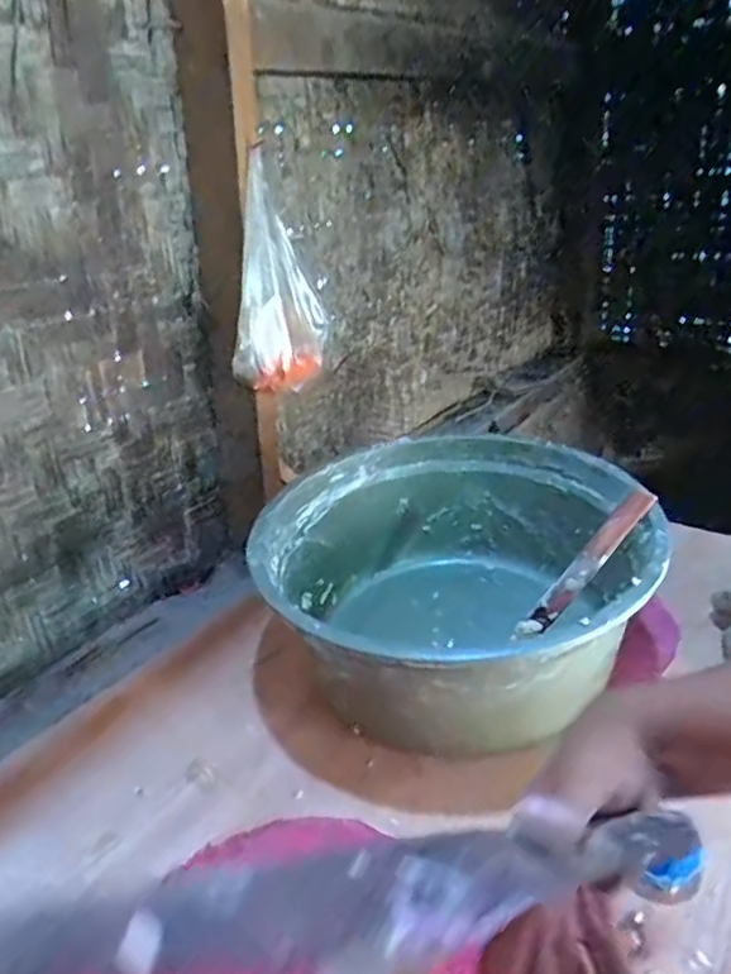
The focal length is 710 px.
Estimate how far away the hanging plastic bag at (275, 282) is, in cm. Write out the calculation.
Edge pixels: (260, 145), (242, 383)
Actual size ≈ 31.9 cm
Apparent size = √((260 − 242)² + (383 − 145)²) = 239 px
Distance = focal length × actual size / apparent size = 710 × 31.9 / 239 = 94.8 cm
